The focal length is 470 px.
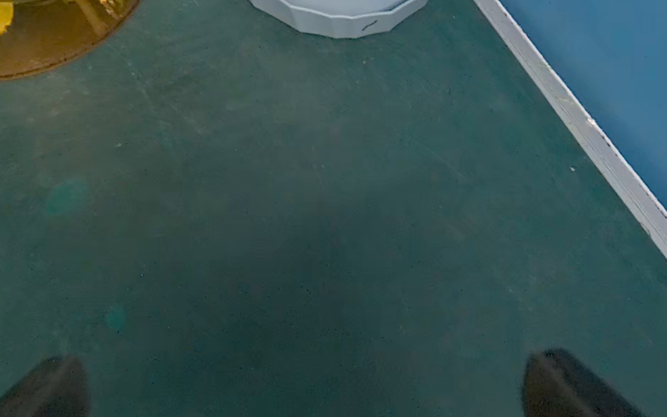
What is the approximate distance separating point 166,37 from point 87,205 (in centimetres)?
9.9

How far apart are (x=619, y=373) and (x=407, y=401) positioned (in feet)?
0.30

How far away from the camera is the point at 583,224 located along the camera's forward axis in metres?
0.24

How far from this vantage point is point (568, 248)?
9.34 inches

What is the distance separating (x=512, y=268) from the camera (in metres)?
0.23

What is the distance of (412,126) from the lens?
0.25 metres

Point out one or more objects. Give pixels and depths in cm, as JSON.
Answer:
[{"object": "grey saucer", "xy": [340, 3], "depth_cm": 26.4}]

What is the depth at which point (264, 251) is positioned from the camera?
21.2cm

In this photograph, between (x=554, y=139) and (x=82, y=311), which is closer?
(x=82, y=311)

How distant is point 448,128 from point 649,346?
4.79 inches

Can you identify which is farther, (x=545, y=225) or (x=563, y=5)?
(x=563, y=5)

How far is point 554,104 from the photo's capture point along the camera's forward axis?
0.896ft

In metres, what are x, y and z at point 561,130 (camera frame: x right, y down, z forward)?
(0.123, -0.042, 0.267)

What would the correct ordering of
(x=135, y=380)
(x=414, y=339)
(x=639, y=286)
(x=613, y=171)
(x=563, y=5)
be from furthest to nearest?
(x=563, y=5) > (x=613, y=171) > (x=639, y=286) > (x=414, y=339) > (x=135, y=380)

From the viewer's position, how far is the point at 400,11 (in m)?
0.26

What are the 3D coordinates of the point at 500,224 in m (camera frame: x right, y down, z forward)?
(0.078, 0.005, 0.237)

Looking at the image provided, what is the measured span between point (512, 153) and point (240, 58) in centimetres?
15.3

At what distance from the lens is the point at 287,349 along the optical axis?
0.20 metres
